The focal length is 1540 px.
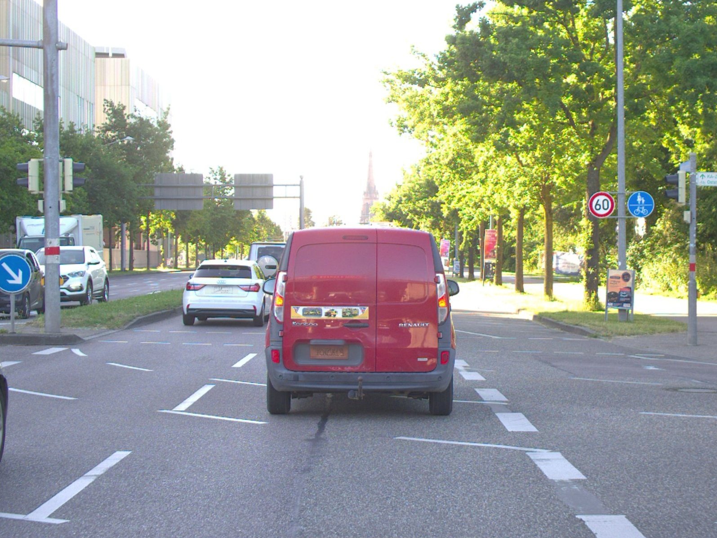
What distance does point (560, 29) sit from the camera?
39810 millimetres

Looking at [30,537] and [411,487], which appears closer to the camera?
[30,537]

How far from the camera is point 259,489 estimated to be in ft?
32.2

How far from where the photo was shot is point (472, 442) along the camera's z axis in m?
12.2

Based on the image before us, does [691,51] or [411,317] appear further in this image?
[691,51]

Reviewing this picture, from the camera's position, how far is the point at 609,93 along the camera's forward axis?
132 feet

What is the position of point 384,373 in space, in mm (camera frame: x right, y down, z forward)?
(228, 906, 13456)

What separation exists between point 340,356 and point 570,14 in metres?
27.7

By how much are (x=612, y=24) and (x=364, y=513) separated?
33.7 m

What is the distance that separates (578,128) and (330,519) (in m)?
34.8

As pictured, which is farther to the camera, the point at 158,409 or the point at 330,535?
the point at 158,409

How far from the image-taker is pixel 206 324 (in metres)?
31.5

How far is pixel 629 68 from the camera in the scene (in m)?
41.2

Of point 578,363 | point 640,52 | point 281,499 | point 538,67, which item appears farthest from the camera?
point 640,52

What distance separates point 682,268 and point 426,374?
44.8 m

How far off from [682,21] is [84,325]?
16.8 metres

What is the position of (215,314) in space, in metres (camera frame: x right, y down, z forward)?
(-3.01, 0.96, 32.59)

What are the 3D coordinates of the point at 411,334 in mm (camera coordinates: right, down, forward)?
(465, 567, 13501)

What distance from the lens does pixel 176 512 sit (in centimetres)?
889

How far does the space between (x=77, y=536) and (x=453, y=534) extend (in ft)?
6.55

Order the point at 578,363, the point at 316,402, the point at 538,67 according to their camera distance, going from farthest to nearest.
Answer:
1. the point at 538,67
2. the point at 578,363
3. the point at 316,402

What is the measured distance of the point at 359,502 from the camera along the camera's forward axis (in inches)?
366

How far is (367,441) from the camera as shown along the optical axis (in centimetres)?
1237
